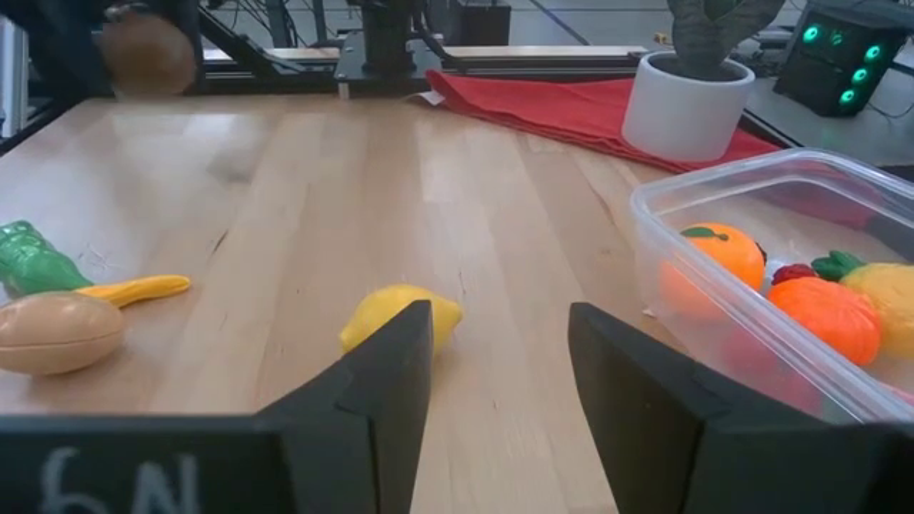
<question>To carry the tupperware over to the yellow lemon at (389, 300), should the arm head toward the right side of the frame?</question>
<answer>No</answer>
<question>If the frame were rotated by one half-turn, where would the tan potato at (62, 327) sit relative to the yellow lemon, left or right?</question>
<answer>Right</answer>
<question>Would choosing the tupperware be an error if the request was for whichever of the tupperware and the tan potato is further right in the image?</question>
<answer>No</answer>
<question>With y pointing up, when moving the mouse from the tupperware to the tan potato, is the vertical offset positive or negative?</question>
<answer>Negative</answer>
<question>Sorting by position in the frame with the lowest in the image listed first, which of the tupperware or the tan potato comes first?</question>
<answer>The tan potato</answer>
